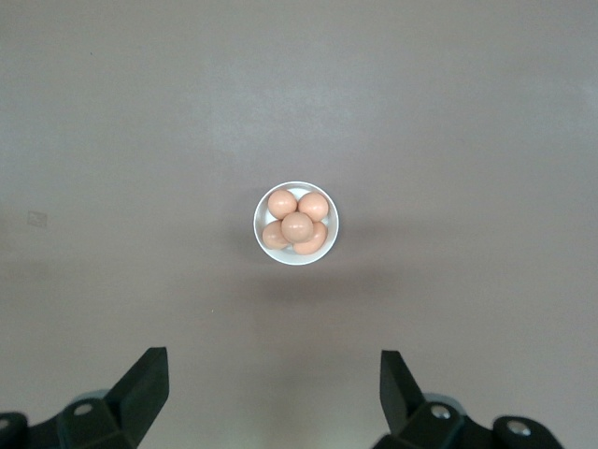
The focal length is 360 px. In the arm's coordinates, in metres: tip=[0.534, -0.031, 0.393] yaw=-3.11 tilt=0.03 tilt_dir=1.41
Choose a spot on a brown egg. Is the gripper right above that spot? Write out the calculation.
Brown egg: at (297, 226)
Where the gripper would land: (292, 234)
Error right in the image ~ 0.006 m
Error up in the image ~ 0.010 m
Image right, in the arm's axes = (cos(yaw), sin(yaw)) = (cos(-3.11), sin(-3.11)) = (-1.000, -0.032)
Image up, in the arm's axes = (-sin(yaw), cos(yaw)) = (0.032, -1.000)
Move = error right * image right + error up * image up = 0.006 * (-1.000, -0.032) + 0.010 * (0.032, -1.000) = (-0.006, -0.010) m
Target = tip + move = (0.534, -0.031) + (-0.006, -0.010) = (0.528, -0.041) m
Length of the move = sqrt((-0.006)**2 + (-0.010)**2) = 0.012 m
Lined up (within 0.02 m)? 0.012 < 0.02, so yes
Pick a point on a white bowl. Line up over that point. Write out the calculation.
White bowl: at (287, 256)
Where the gripper would land: (292, 234)
Error right in the image ~ -0.009 m
Error up in the image ~ -0.038 m
Image right, in the arm's axes = (cos(yaw), sin(yaw)) = (cos(-3.11), sin(-3.11)) = (-1.000, -0.032)
Image up, in the arm's axes = (-sin(yaw), cos(yaw)) = (0.032, -1.000)
Move = error right * image right + error up * image up = -0.009 * (-1.000, -0.032) + (-0.038) * (0.032, -1.000) = (0.008, 0.038) m
Target = tip + move = (0.534, -0.031) + (0.008, 0.038) = (0.542, 0.007) m
Length of the move = sqrt(0.008**2 + 0.038**2) = 0.039 m
Already lined up (within 0.02 m)? 0.039 >= 0.02, so no
